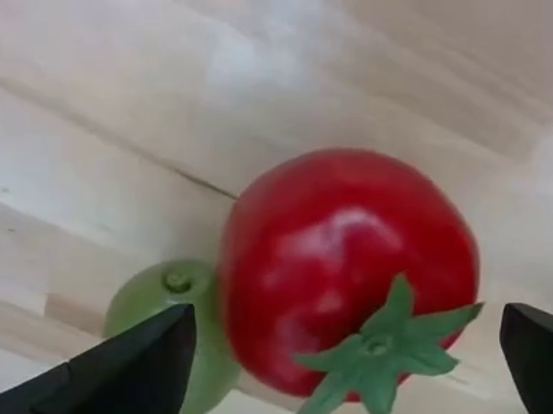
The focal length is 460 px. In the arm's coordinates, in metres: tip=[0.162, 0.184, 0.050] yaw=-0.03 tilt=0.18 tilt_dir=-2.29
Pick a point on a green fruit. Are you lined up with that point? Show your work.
Green fruit: pixel (210, 356)
Where the gripper would land: (362, 329)
Offset right in the image ≈ -0.046 m
Offset up in the image ≈ -0.029 m
Image right, in the arm's axes = (cos(yaw), sin(yaw)) = (cos(-0.03), sin(-0.03)) = (1.000, -0.030)
Image up, in the arm's axes = (-sin(yaw), cos(yaw)) = (0.030, 1.000)
Move = offset right * image right + offset up * image up = -0.046 * (1.000, -0.030) + (-0.029) * (0.030, 1.000) = (-0.047, -0.028) m
Target = tip + move = (0.162, 0.184) + (-0.047, -0.028) = (0.115, 0.156) m
Distance to move = sqrt((-0.047)^2 + (-0.028)^2) = 0.055 m
Lined up (within 0.02 m)? 0.055 >= 0.02, so no
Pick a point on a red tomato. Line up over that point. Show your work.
Red tomato: pixel (347, 287)
Where the gripper would land: (362, 329)
Offset right in the image ≈ -0.004 m
Offset up in the image ≈ 0.012 m
Image right, in the arm's axes = (cos(yaw), sin(yaw)) = (cos(-0.03), sin(-0.03)) = (1.000, -0.030)
Image up, in the arm's axes = (-sin(yaw), cos(yaw)) = (0.030, 1.000)
Move = offset right * image right + offset up * image up = -0.004 * (1.000, -0.030) + 0.012 * (0.030, 1.000) = (-0.004, 0.012) m
Target = tip + move = (0.162, 0.184) + (-0.004, 0.012) = (0.158, 0.196) m
Distance to move = sqrt((-0.004)^2 + 0.012^2) = 0.013 m
Already lined up (within 0.02 m)? 0.013 < 0.02, so yes
